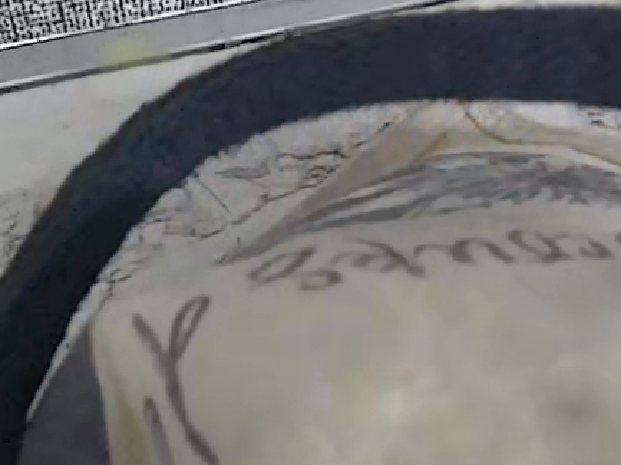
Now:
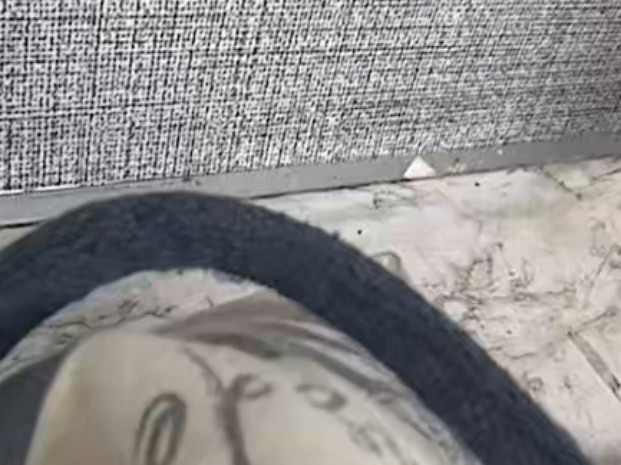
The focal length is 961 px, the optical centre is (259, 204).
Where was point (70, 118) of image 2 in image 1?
out of view
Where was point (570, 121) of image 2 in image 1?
out of view
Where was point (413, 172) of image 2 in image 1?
out of view
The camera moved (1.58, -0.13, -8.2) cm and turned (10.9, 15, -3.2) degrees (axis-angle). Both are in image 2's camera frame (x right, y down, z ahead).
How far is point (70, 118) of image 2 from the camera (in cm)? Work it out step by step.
Match in image 1: out of view, so can't triangulate
Depth by eye ≈ 54.2 cm
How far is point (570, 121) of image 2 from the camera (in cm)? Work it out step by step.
Match in image 1: out of view, so can't triangulate
Depth by eye ≈ 73.1 cm
